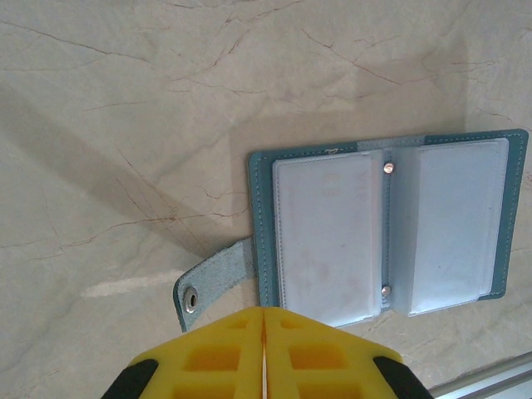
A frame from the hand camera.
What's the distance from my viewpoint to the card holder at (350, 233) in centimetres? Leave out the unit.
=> 16.8
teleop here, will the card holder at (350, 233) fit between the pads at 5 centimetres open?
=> nope
